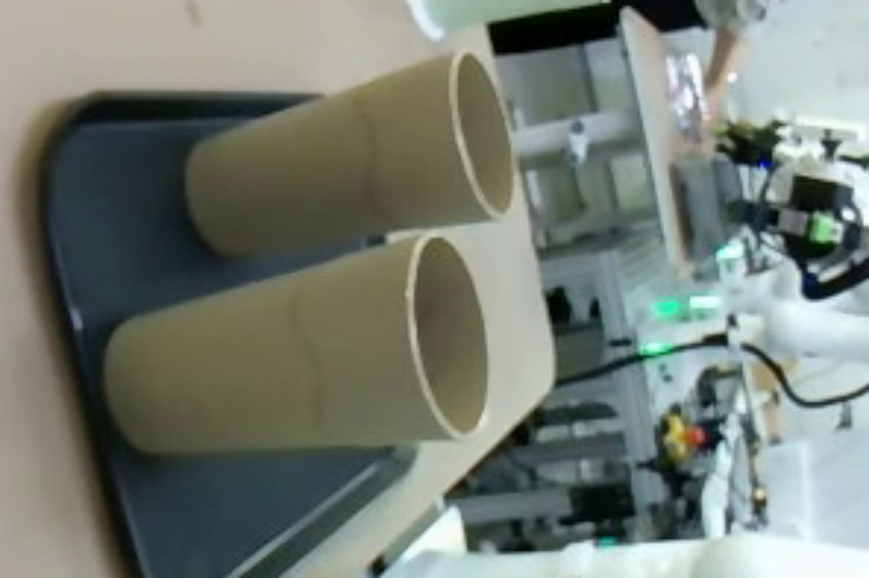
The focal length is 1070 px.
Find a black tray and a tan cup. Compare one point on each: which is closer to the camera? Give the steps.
Black tray: pixel (215, 526), depth ~ 53.6 cm
Tan cup: pixel (406, 151), depth ~ 48.2 cm
Comparison: 48.2 < 53.6
Closer to the camera: tan cup
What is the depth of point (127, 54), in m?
0.52
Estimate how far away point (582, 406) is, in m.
2.66
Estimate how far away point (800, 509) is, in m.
2.40
